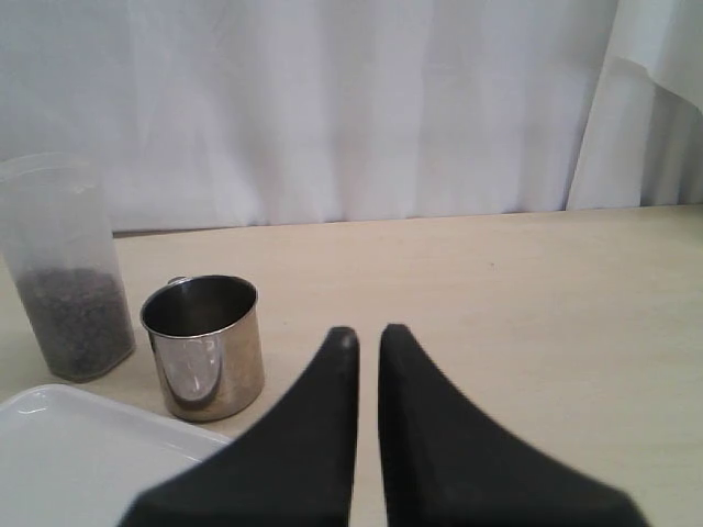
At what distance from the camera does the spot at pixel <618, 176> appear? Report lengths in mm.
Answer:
About 731 mm from the camera.
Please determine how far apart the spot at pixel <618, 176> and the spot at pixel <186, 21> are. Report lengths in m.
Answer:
Roughly 0.578 m.
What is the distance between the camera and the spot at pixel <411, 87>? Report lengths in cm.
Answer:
Around 65.2 cm.
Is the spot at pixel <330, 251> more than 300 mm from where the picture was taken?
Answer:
Yes.
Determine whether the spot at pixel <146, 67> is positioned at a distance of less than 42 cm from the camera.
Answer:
No.
